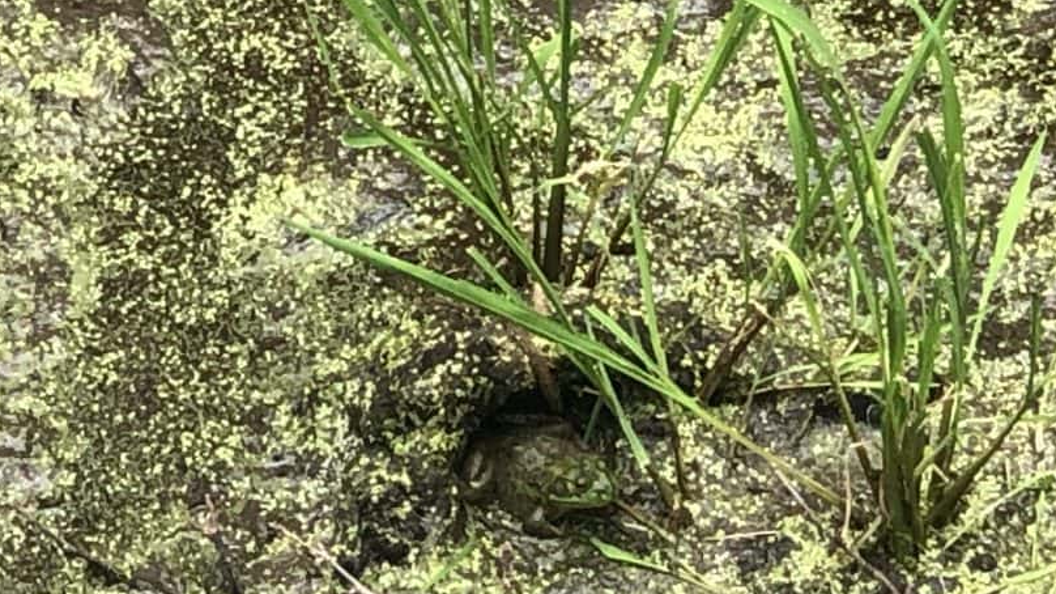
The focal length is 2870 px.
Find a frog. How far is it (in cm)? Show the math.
Position in the image: (537, 474)
Endpoints: (462, 459), (616, 491)
Span in the image = sqrt((616 - 462)**2 + (491 - 459)**2) = 157 px
True span ~ 7.6 cm
Depth = focal length * true span / span in the image = 2870 * 7.6 / 157 = 138.9 cm
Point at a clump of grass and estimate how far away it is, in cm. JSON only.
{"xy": [893, 255], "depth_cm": 126.2}
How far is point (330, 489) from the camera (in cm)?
137.0
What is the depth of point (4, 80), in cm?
149.6
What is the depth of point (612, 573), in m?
1.35
